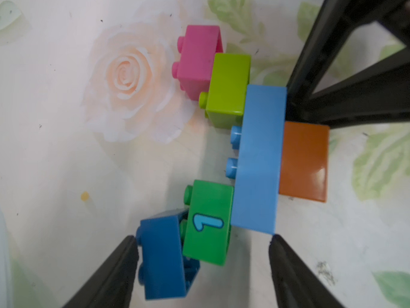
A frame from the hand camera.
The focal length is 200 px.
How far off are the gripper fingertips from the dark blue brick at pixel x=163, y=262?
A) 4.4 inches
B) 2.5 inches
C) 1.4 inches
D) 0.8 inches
D
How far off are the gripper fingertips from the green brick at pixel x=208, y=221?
0.5 inches
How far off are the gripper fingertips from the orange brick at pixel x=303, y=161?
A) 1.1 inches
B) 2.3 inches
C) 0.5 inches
B
